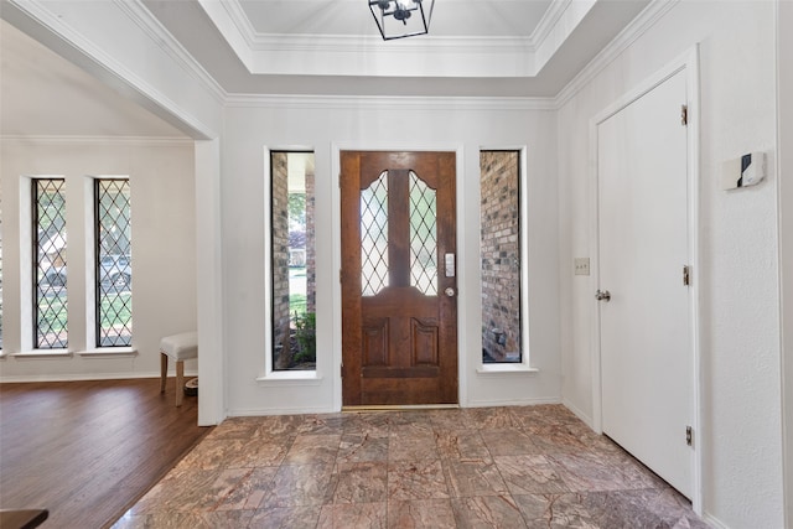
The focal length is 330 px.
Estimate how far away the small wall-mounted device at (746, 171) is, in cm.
126.8
